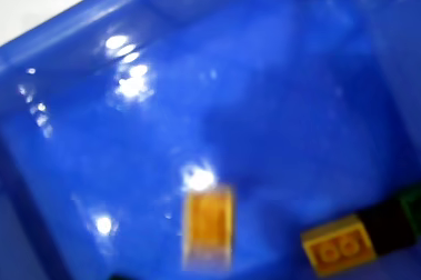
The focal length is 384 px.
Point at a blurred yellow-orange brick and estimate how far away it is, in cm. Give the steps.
Pixel: (208, 227)
Edges: (208, 190), (208, 265)
Size in pixels = 265 - 190 = 75 px
Physical size ≈ 4.0 cm
Distance from the camera = focal length · physical size / size in pixels = 384 · 4.0 / 75 = 20.5 cm
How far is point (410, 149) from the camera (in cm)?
17.7
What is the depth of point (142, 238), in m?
0.203
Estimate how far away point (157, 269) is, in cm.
20.5
